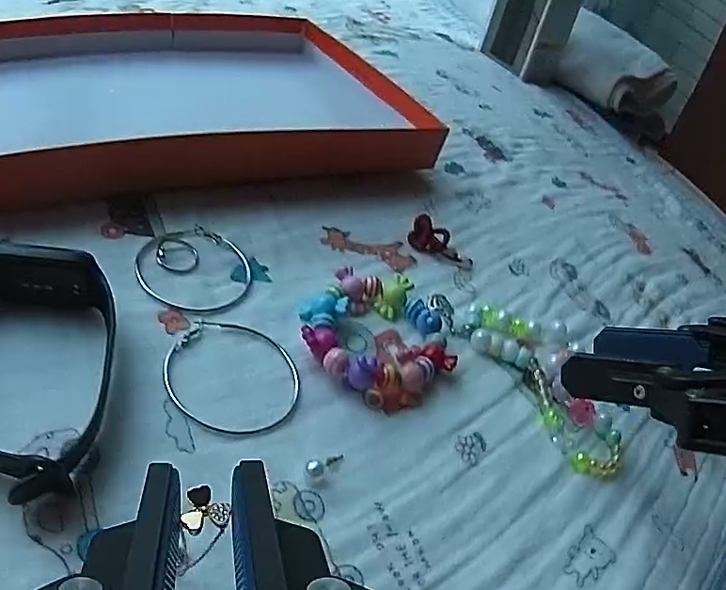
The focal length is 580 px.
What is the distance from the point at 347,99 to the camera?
0.405m

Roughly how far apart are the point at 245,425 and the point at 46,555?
0.080 metres

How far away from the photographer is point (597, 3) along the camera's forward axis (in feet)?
3.428

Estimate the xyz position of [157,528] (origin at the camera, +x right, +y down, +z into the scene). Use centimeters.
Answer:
(-3.0, 3.6, 7.9)

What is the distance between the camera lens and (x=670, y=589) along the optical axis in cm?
19.3

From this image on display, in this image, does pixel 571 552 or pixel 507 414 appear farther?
pixel 507 414

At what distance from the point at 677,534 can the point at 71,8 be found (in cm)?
55.5

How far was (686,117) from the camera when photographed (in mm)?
591

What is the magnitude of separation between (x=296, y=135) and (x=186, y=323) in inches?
4.69

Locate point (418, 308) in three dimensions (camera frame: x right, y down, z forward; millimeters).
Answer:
(25, 6, 252)

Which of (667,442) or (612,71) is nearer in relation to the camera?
(667,442)

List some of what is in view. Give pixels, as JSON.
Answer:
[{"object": "small gold charm", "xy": [202, 514]}]

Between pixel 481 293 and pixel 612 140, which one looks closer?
pixel 481 293

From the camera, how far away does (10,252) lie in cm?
17.7

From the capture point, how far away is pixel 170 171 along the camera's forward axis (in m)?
0.257

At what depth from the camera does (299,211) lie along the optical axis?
0.291m

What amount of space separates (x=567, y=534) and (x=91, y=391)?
18.5 centimetres

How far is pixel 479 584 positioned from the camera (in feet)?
0.573
